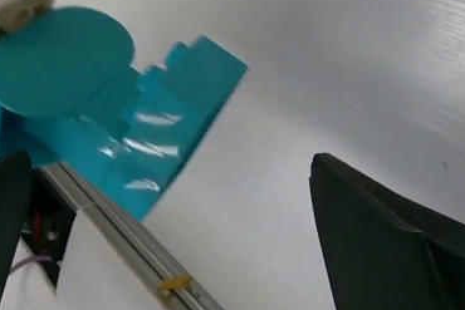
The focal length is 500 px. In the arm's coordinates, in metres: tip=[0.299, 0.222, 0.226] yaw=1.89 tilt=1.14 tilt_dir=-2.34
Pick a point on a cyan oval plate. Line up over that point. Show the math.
Cyan oval plate: at (44, 69)
Going straight down, the gripper lands at: (176, 160)
Offset right in the picture ≈ -0.041 m
Offset up in the picture ≈ 0.029 m
Picture right, in the arm's axes = (cos(yaw), sin(yaw)) = (cos(1.89), sin(1.89)) = (-0.314, 0.949)
Picture up, in the arm's axes = (-sin(yaw), cos(yaw)) = (-0.949, -0.314)
Move = offset right × picture right + offset up × picture up = -0.041 × (-0.314, 0.949) + 0.029 × (-0.949, -0.314) = (-0.015, -0.048) m
New position = tip + move = (0.299, 0.222) + (-0.015, -0.048) = (0.284, 0.174) m
Length of the move = √((-0.015)² + (-0.048)²) = 0.050 m
Lined up to begin with (within 0.02 m)? 0.050 ≥ 0.02, so no
